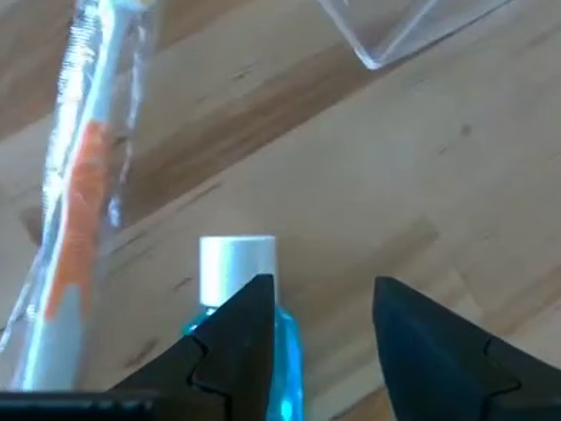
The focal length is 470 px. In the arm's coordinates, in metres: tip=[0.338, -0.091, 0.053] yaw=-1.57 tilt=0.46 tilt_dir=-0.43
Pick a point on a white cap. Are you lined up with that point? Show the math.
White cap: pixel (236, 267)
Going straight down, the gripper lands at: (285, 287)
Error right in the image ≈ -0.016 m
Error up in the image ≈ 0.006 m
Image right, in the arm's axes = (cos(yaw), sin(yaw)) = (cos(-1.57), sin(-1.57)) = (0.001, -1.000)
Image up, in the arm's axes = (-sin(yaw), cos(yaw)) = (1.000, 0.001)
Move = error right × image right + error up × image up = -0.016 × (0.001, -1.000) + 0.006 × (1.000, 0.001) = (0.006, 0.016) m
Target = tip + move = (0.338, -0.091) + (0.006, 0.016) = (0.344, -0.075) m
Length of the move = √(0.006² + 0.016²) = 0.017 m
Lined up (within 0.02 m)? 0.017 < 0.02, so yes
